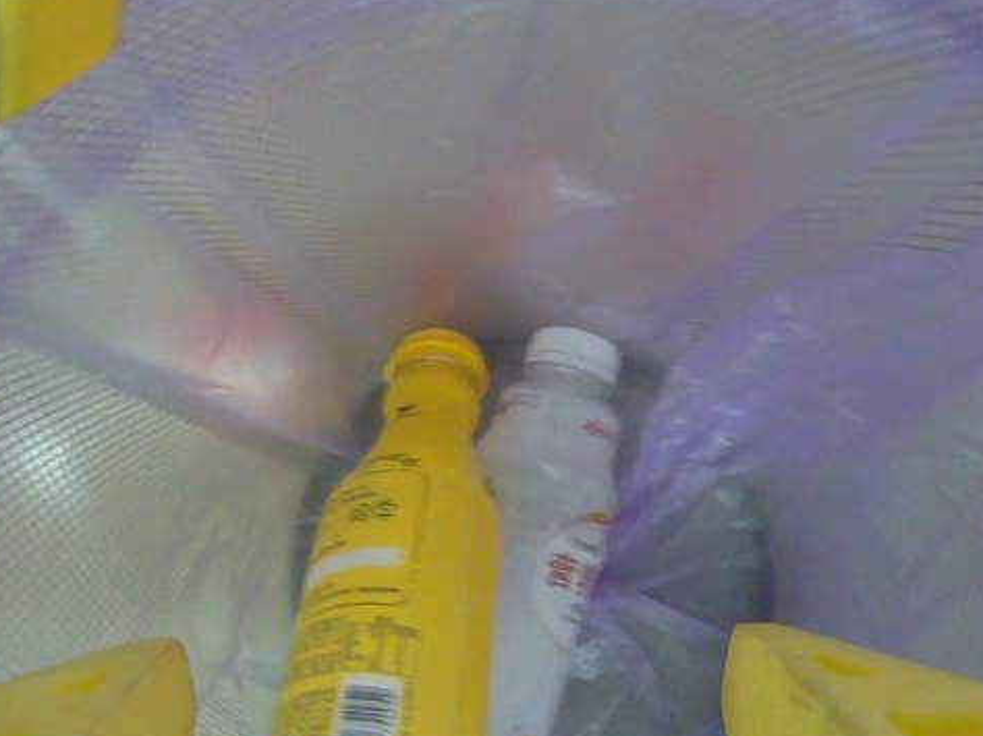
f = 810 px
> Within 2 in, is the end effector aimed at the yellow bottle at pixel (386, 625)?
Nope.
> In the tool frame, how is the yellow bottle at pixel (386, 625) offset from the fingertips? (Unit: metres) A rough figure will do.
left: 0.02, down: 0.10 and forward: 0.12
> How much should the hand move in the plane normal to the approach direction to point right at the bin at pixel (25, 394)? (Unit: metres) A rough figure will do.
left: 0.11 and down: 0.03
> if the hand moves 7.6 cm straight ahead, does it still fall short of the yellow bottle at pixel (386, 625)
Yep.
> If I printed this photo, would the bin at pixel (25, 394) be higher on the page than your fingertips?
Yep.
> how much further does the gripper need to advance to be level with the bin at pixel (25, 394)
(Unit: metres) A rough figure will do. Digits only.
0.12
